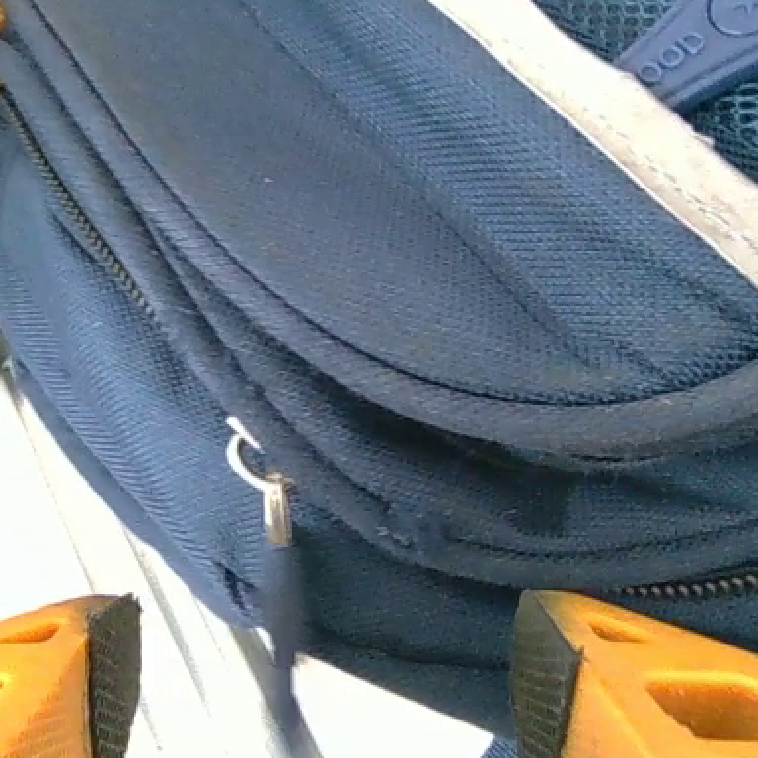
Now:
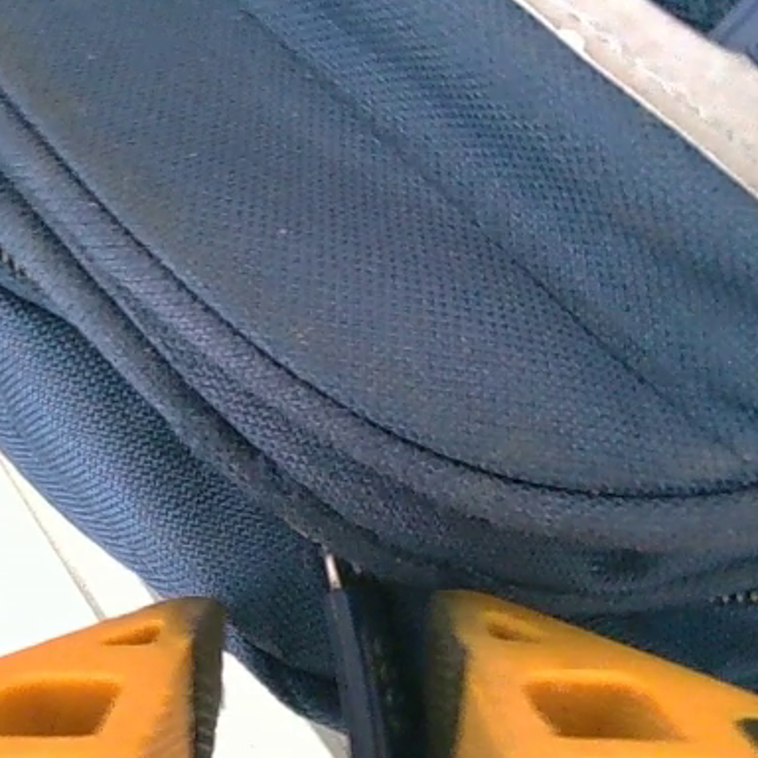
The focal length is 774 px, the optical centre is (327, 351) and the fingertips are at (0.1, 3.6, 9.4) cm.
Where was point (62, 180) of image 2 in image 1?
[112, 131]
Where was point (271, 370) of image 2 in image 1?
[238, 273]
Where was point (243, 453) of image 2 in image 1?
[215, 352]
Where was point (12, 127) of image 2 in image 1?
[86, 94]
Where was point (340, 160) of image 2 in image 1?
[327, 145]
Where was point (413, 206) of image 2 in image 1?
[376, 180]
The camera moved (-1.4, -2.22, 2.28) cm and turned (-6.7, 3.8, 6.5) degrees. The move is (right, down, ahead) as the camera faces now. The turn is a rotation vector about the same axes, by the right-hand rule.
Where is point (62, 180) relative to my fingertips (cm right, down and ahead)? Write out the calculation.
In image 1: (112, 131)
Lens distortion: small
With the camera's turn undone = (112, 131) rotated by (6.7, -3.8, -6.5) degrees = (15, 54)
Shift in y = 54 - 180 = -126 px
Pixels from centre = 54 - 351 = -297 px
Depth = (focal length × move down - pixels from centre × move ahead) / shift = (774 × (-2.22) - (-297) × 2.28) / (-126) = (-1718.28 - (-677.16)) / (-126) = -1041.12 / (-126) = 8.3 cm
Right of the camera = (x - centre x) × depth / focal length = (62 - 327) × 8.3 / 774 = -2.8 cm
Down from the camera = (y - centre y) × depth / focal length = (180 - 351) × 8.3 / 774 = -1.8 cm
Offset = (right, down, depth) - fingertips = (-2.8, -1.8, 8.3) - (0.1, 3.6, 9.4) = (-2.9, -5.4, -1.1) cm
Would the fingertips close on that exact spot? no
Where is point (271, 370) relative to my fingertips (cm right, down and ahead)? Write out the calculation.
In image 1: (238, 273)
Lens distortion: small
With the camera's turn undone = (238, 273) rotated by (6.7, -3.8, -6.5) degrees = (170, 193)
Shift in y = 193 - 370 = -177 px
Pixels from centre = 193 - 351 = -158 px
Depth = (focal length × move down - pixels from centre × move ahead) / shift = (774 × (-2.22) - (-158) × 2.28) / (-177) = (-1718.28 - (-360.24)) / (-177) = -1358.04 / (-177) = 7.7 cm
Right of the camera = (x - centre x) × depth / focal length = (271 - 327) × 7.7 / 774 = -0.6 cm
Down from the camera = (y - centre y) × depth / focal length = (370 - 351) × 7.7 / 774 = 0.2 cm
Offset = (right, down, depth) - fingertips = (-0.6, 0.2, 7.7) - (0.1, 3.6, 9.4) = (-0.7, -3.4, -1.7) cm
Would the fingertips close on that exact spot? no
